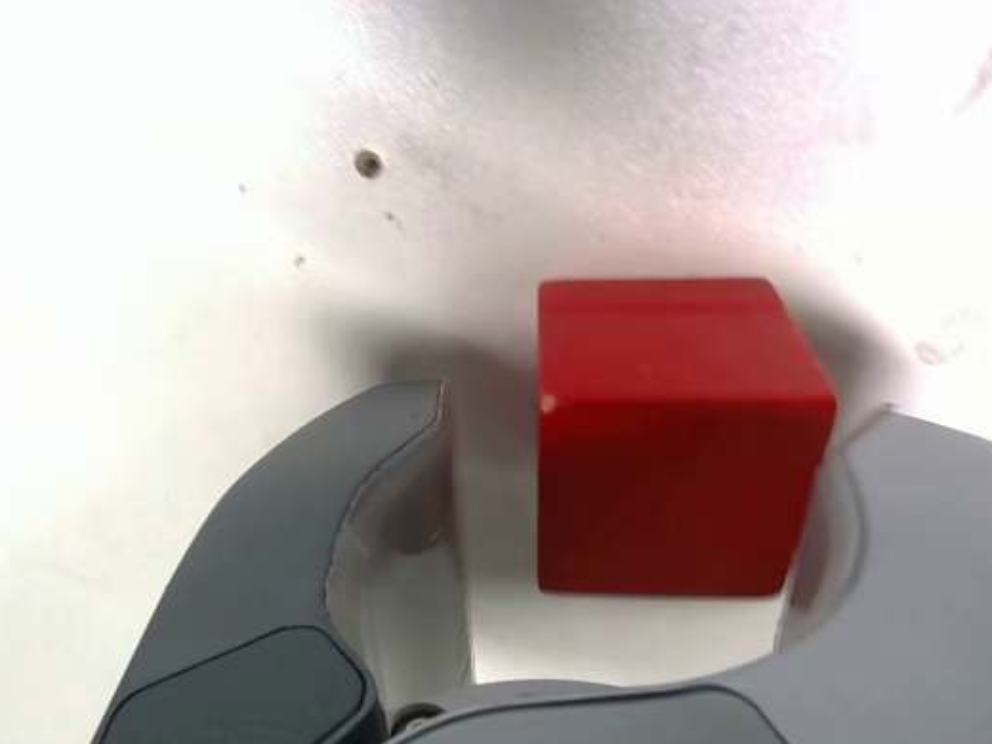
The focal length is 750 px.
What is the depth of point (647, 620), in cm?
18.5
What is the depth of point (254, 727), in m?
0.069
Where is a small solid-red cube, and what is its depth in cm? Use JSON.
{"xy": [687, 403], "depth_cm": 10.1}
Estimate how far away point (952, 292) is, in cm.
12.8
